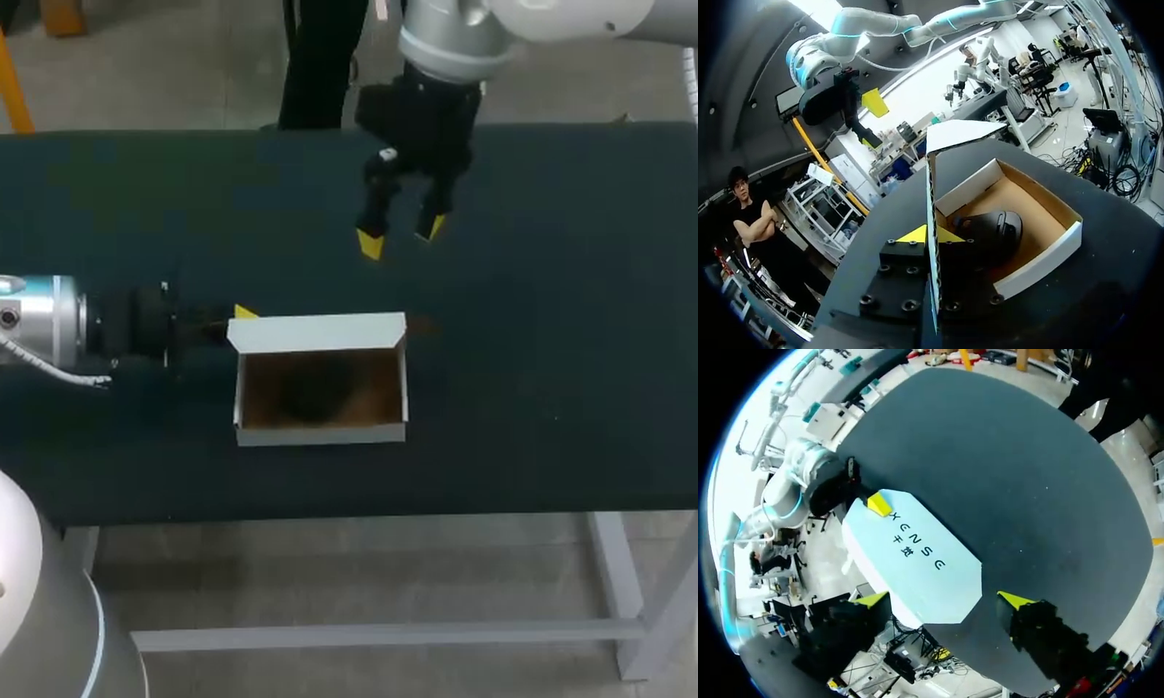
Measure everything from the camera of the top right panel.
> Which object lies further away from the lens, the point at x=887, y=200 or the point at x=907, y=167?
the point at x=907, y=167
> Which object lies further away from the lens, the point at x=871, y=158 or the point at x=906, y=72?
the point at x=871, y=158
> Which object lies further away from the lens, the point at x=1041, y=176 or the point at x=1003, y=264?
the point at x=1041, y=176
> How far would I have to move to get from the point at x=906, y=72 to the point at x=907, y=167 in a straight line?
2.97 meters
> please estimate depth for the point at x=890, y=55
3.50 meters
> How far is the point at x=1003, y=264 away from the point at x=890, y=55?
5.10 meters
